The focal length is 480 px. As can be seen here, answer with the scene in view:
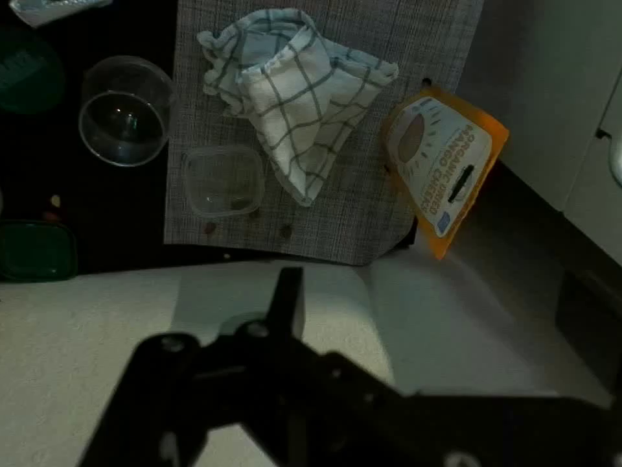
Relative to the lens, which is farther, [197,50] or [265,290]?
[265,290]

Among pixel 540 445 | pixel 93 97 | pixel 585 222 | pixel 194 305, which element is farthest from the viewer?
pixel 194 305

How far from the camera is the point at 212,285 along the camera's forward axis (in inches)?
24.79

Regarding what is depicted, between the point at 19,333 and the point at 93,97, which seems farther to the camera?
the point at 19,333

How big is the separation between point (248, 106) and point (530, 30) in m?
0.37

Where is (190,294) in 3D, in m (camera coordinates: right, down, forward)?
(-0.152, 0.078, 0.613)

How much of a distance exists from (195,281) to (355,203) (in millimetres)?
236

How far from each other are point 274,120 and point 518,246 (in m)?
0.47

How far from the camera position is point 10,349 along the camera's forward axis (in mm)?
527

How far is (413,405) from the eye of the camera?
8.2 cm

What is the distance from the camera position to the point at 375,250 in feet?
2.25

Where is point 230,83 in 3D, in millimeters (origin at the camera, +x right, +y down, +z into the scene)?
(-85, -158, 509)

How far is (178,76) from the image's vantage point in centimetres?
51.6

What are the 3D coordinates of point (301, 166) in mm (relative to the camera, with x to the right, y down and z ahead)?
(-10, -77, 551)

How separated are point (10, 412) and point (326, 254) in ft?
1.30

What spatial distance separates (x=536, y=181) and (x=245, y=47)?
39.7 cm

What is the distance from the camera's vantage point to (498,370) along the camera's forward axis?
21.29 inches

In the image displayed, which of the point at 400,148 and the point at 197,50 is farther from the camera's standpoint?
the point at 400,148

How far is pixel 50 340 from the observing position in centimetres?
54.1

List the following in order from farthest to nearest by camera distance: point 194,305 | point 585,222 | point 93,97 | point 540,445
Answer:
point 194,305
point 585,222
point 93,97
point 540,445

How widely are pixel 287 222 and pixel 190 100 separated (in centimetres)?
19.9

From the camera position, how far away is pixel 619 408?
79mm

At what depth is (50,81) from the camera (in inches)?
19.60
